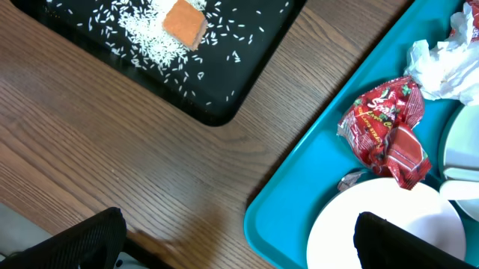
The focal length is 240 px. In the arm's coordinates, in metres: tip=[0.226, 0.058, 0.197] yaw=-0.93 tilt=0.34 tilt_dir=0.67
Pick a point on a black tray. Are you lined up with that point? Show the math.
Black tray: at (217, 93)
Spot straight below the gripper: (241, 142)
Offset right in the picture: about -0.029 m
Offset up in the picture: about 0.059 m
Picture right, in the arm's axes = (cos(yaw), sin(yaw)) = (cos(-0.93), sin(-0.93)) = (0.598, -0.802)
Picture up, in the arm's axes = (-sin(yaw), cos(yaw)) = (0.802, 0.598)
Move = offset right * picture right + offset up * picture up = -0.029 * (0.598, -0.802) + 0.059 * (0.802, 0.598) = (0.030, 0.059) m
Goal = tip + move = (0.226, 0.058) + (0.030, 0.059) = (0.256, 0.117) m
Length of the move = sqrt(0.030^2 + 0.059^2) = 0.066 m
Lined up (within 0.02 m)? 0.066 >= 0.02, so no
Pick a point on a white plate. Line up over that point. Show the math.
White plate: at (415, 209)
Spot straight below the gripper: (241, 142)
Offset right in the picture: about 0.214 m
Offset up in the picture: about -0.080 m
Picture right, in the arm's axes = (cos(yaw), sin(yaw)) = (cos(-0.93), sin(-0.93)) = (0.598, -0.802)
Picture up, in the arm's axes = (-sin(yaw), cos(yaw)) = (0.802, 0.598)
Move = offset right * picture right + offset up * picture up = 0.214 * (0.598, -0.802) + (-0.080) * (0.802, 0.598) = (0.064, -0.219) m
Goal = tip + move = (0.226, 0.058) + (0.064, -0.219) = (0.290, -0.161) m
Length of the move = sqrt(0.064^2 + (-0.219)^2) = 0.228 m
Already lined up (within 0.02 m)? 0.228 >= 0.02, so no
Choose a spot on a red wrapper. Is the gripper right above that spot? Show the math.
Red wrapper: at (383, 116)
Spot straight below the gripper: (241, 142)
Offset right in the picture: about 0.159 m
Offset up in the picture: about 0.035 m
Picture right, in the arm's axes = (cos(yaw), sin(yaw)) = (cos(-0.93), sin(-0.93)) = (0.598, -0.802)
Picture up, in the arm's axes = (-sin(yaw), cos(yaw)) = (0.802, 0.598)
Move = offset right * picture right + offset up * picture up = 0.159 * (0.598, -0.802) + 0.035 * (0.802, 0.598) = (0.123, -0.107) m
Goal = tip + move = (0.226, 0.058) + (0.123, -0.107) = (0.349, -0.049) m
Length of the move = sqrt(0.123^2 + (-0.107)^2) = 0.163 m
Lined up (within 0.02 m)? 0.163 >= 0.02, so no
